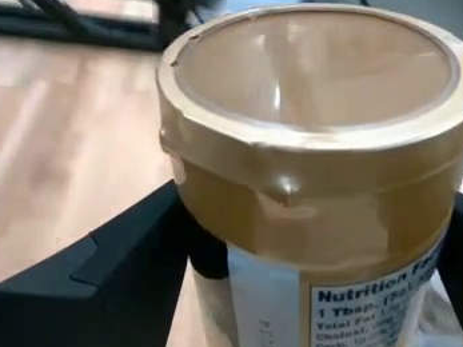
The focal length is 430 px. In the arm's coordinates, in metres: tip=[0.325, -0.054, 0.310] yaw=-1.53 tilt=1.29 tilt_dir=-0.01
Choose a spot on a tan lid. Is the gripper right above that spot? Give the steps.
Tan lid: at (290, 182)
Going straight down, the gripper lands at: (313, 201)
Offset right in the image: about -0.014 m
Offset up in the image: about -0.031 m, ignoring height (the point only appears above the landing spot because of the viewpoint)
Image right, in the arm's axes = (cos(yaw), sin(yaw)) = (cos(-1.53), sin(-1.53)) = (0.041, -0.999)
Image up, in the arm's axes = (-sin(yaw), cos(yaw)) = (0.999, 0.041)
Move = offset right * image right + offset up * image up = -0.014 * (0.041, -0.999) + (-0.031) * (0.999, 0.041) = (-0.032, 0.013) m
Goal = tip + move = (0.325, -0.054) + (-0.032, 0.013) = (0.293, -0.041) m
Length of the move = sqrt((-0.032)^2 + 0.013^2) = 0.035 m
Lined up (within 0.02 m)? 0.035 >= 0.02, so no
